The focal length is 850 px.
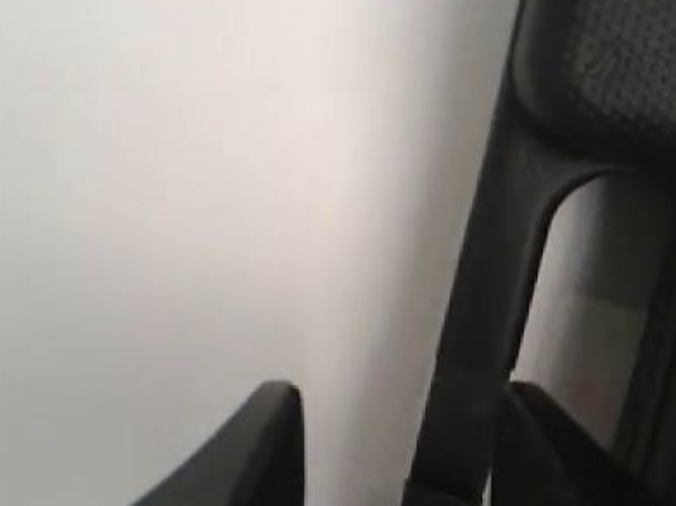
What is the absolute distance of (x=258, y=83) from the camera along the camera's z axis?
174mm

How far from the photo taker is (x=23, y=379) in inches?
7.53

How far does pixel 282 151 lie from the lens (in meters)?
0.175

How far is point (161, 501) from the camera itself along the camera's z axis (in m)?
0.084

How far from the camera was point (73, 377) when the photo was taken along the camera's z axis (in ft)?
0.622

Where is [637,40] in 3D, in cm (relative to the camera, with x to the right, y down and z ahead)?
(4.2, -3.0, 11.8)

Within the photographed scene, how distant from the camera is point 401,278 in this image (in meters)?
0.175

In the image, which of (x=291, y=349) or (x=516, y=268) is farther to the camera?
(x=291, y=349)

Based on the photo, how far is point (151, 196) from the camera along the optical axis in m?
0.182

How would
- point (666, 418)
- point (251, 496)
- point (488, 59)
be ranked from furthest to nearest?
point (488, 59) > point (666, 418) > point (251, 496)

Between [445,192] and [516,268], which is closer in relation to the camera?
[516,268]

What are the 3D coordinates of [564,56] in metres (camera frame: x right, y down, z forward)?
(0.032, -0.028, 0.120)

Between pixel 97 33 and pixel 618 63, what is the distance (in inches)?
4.29

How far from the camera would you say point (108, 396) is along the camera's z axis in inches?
7.44

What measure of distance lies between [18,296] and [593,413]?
0.125 metres

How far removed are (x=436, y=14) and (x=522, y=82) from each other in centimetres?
4.6

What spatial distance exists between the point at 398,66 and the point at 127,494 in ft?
0.357

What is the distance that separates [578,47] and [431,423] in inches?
2.62

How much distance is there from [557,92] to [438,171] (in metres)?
0.051

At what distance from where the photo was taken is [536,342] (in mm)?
173

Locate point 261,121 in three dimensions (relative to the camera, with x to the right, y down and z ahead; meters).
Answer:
(-0.015, -0.027, 0.175)

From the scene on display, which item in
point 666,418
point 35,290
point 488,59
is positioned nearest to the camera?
point 666,418

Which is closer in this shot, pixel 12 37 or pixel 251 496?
pixel 251 496
